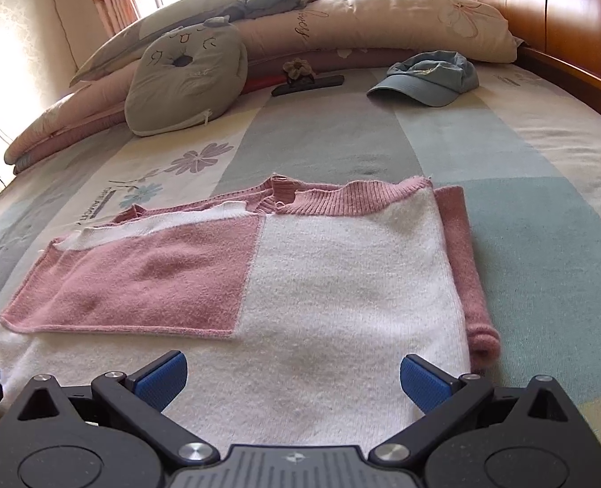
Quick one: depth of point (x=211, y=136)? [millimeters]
Roughly 577 millimeters
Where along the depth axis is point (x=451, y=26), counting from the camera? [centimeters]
Roughly 66.4 centimeters
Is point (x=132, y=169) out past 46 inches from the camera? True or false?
False
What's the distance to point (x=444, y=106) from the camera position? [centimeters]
Roughly 49.6 centimeters
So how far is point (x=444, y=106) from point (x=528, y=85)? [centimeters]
Roughly 33.1 centimeters
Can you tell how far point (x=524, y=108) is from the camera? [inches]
Roughly 18.2 inches
